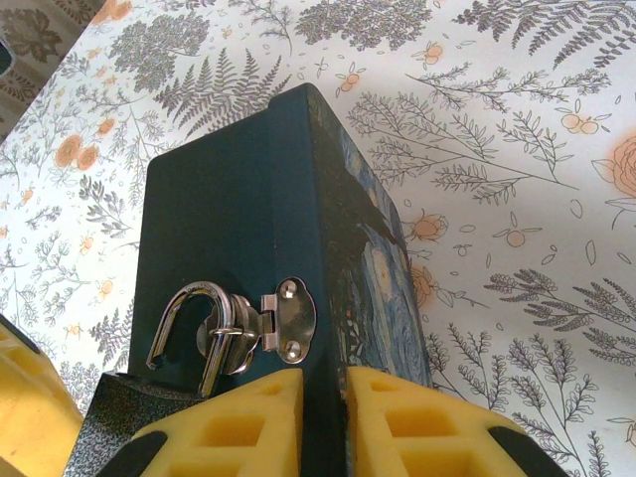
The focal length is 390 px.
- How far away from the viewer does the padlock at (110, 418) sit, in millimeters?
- 101 mm
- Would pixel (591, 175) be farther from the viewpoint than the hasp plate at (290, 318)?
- yep
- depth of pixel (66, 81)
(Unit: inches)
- 18.9 in
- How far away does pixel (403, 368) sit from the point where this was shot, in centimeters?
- 14.3 cm
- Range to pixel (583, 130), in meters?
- 0.216 m
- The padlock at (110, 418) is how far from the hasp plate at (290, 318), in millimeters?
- 54 mm
